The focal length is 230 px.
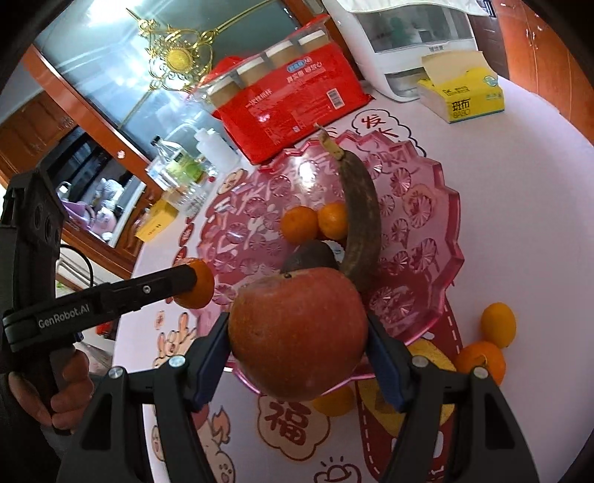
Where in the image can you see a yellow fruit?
(428, 353)

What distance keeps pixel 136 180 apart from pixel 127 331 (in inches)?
59.86

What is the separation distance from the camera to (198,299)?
158 millimetres

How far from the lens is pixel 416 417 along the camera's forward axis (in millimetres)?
46

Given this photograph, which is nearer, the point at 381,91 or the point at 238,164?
the point at 381,91

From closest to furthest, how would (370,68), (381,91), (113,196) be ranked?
(370,68), (381,91), (113,196)

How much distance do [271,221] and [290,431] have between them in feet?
0.816

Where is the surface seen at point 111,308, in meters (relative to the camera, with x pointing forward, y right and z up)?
(0.079, -0.089, -0.025)

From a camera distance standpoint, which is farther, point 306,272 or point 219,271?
point 219,271

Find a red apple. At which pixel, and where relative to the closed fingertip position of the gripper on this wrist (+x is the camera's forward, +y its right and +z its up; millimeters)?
[297,334], offset (-49, -1, 8)

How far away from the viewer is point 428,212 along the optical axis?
158mm

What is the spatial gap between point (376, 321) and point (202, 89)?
45.8 centimetres

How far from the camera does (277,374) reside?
8.0 centimetres

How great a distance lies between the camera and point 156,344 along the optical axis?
340mm

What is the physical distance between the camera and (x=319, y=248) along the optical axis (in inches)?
7.95

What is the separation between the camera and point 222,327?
0.324ft

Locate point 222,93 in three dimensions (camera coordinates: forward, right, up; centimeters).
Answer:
(32.0, -13.7, 29.6)

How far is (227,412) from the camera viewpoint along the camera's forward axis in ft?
0.691

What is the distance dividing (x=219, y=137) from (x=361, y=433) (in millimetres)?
598
